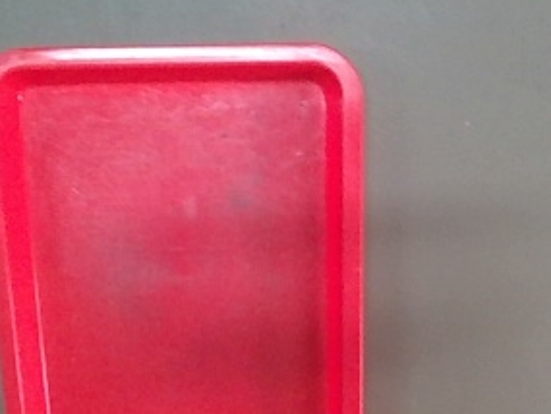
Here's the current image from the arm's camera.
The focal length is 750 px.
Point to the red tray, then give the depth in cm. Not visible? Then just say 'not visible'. (169,271), 56.0 cm
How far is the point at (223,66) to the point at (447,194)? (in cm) around 18.7 cm
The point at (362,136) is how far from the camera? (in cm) around 54.8 cm
